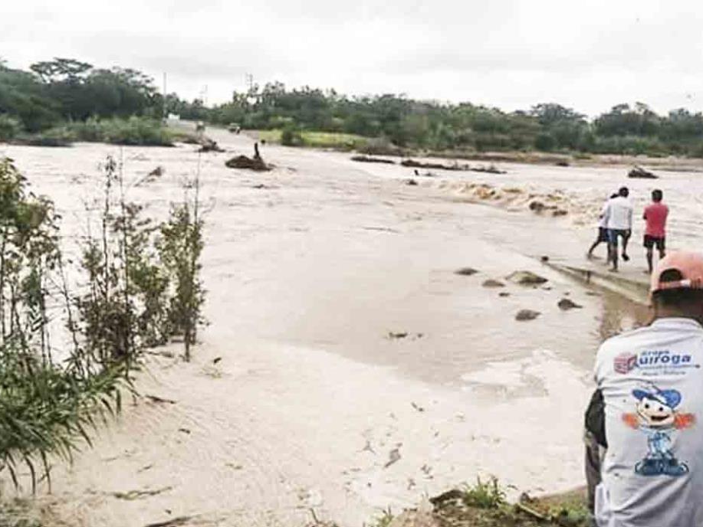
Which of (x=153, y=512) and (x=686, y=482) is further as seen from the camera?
(x=153, y=512)

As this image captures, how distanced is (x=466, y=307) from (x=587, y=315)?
1780 millimetres

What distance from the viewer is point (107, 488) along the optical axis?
666cm

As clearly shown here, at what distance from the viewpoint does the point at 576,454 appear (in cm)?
746

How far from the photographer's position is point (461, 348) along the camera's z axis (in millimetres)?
11596

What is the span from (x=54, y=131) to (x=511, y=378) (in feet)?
223

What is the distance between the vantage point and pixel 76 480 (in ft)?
22.0

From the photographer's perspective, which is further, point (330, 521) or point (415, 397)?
point (415, 397)

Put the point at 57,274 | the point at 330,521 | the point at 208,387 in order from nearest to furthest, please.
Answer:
the point at 330,521 → the point at 208,387 → the point at 57,274

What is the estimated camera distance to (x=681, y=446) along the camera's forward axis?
9.19 feet

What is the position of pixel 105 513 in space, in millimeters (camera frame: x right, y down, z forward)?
(-1629, 1658, 6290)

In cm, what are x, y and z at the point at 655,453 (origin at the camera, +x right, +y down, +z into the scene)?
(92, 57, 284)

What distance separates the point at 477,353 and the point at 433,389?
1.78 metres

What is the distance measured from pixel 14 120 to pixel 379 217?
45.4 meters

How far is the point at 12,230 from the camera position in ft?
26.3

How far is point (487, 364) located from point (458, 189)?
98.0 feet

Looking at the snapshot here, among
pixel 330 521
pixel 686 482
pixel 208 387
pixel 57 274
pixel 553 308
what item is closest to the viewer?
pixel 686 482

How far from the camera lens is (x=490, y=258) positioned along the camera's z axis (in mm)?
19626

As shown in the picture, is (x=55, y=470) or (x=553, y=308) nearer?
(x=55, y=470)

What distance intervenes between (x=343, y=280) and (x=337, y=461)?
919 centimetres

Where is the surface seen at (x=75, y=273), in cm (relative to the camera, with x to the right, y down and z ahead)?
(-420, 16, 1446)

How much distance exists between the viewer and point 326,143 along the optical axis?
259 feet

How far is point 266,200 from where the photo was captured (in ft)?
106
